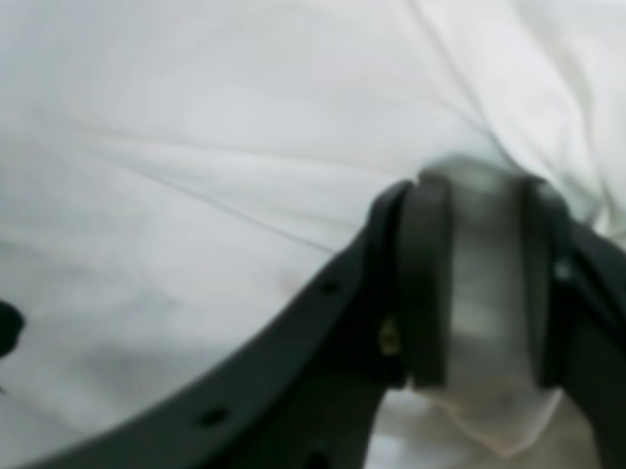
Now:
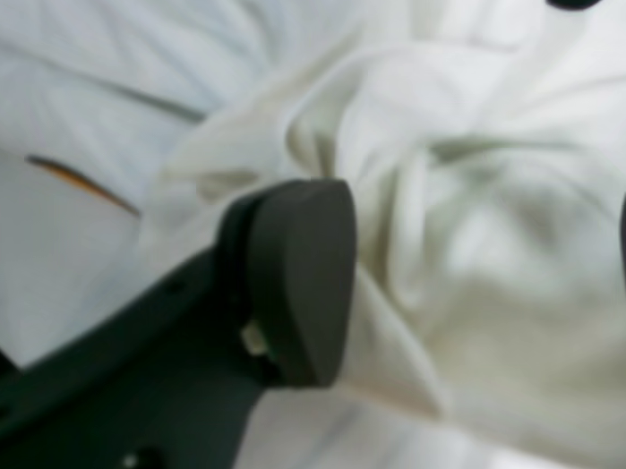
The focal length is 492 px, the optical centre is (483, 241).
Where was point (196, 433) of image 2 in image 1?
on the gripper
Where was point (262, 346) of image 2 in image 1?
on the gripper
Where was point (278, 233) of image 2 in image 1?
on the gripper
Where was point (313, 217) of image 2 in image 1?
on the gripper
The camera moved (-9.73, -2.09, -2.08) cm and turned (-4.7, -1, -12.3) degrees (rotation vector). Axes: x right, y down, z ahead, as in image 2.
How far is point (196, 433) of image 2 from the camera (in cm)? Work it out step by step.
Match in image 1: it moves with the camera, so can't triangulate
Depth by eye ≈ 7.0 cm
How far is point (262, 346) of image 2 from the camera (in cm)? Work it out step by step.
Match in image 1: it moves with the camera, so can't triangulate
Depth by eye ≈ 8.4 cm
